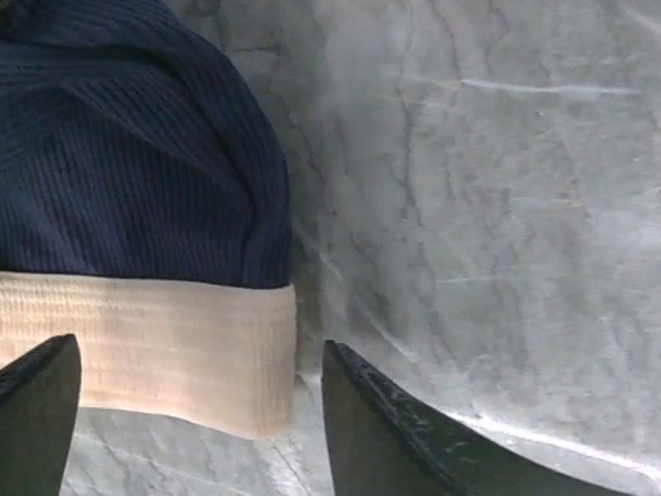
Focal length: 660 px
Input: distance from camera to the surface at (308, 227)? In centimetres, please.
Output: 15.8
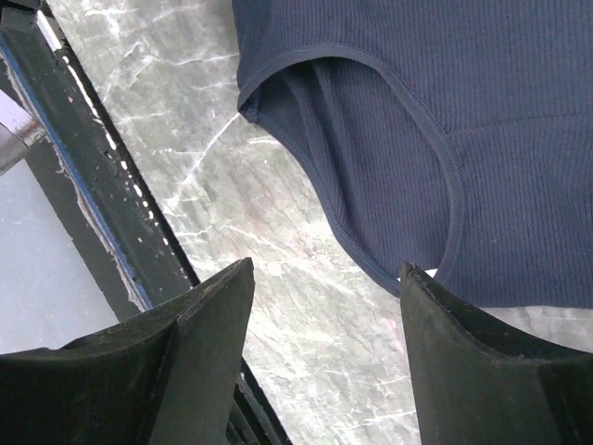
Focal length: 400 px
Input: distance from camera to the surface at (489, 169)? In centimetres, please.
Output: 16.7
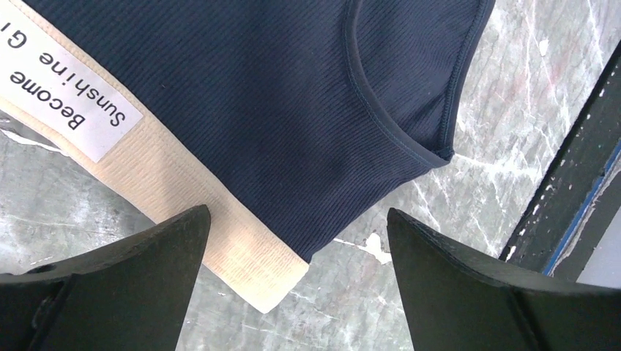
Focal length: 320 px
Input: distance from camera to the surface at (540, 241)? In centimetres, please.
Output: 27.3
